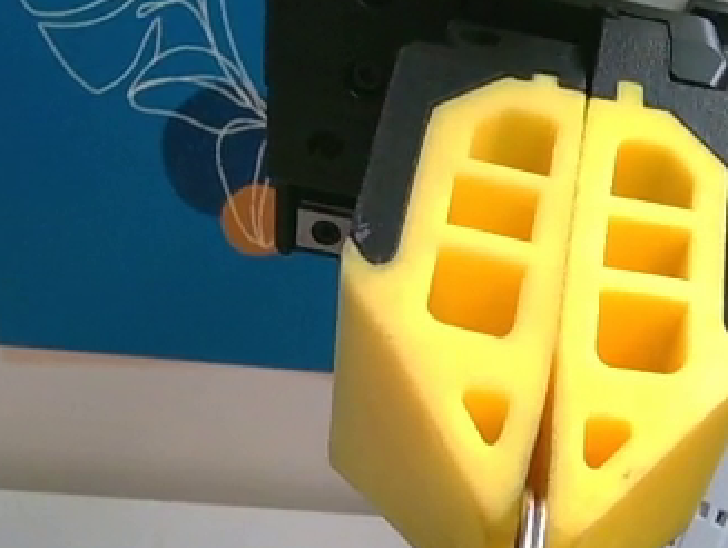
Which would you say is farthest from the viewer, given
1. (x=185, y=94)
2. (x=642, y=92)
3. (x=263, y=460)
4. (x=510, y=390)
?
(x=263, y=460)

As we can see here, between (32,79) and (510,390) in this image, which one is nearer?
(510,390)

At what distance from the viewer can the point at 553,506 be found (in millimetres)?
85

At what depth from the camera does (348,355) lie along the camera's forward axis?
0.338ft

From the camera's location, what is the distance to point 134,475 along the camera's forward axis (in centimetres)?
83.9

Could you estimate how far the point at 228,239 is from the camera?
0.755 meters

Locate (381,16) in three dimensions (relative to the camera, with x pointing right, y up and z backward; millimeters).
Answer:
(3, 40, -138)

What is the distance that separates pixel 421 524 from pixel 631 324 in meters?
0.034

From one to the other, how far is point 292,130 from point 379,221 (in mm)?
54

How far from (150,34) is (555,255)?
659mm

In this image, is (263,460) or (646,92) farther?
(263,460)

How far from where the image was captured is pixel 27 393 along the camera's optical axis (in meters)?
0.825

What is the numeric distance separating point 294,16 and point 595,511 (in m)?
0.092

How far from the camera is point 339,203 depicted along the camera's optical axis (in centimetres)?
16.4

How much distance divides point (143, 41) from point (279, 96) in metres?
0.600

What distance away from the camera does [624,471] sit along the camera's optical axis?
0.286 ft

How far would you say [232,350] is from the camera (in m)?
0.787

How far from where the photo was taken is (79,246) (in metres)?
0.775

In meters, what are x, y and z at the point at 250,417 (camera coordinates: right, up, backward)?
(-0.100, -0.130, -0.806)

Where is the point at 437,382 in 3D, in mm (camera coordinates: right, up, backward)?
(8, -11, -93)

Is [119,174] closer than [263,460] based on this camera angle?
Yes

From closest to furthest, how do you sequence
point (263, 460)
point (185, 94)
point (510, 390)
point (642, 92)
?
point (510, 390) → point (642, 92) → point (185, 94) → point (263, 460)

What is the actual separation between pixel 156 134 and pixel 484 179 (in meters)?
0.657
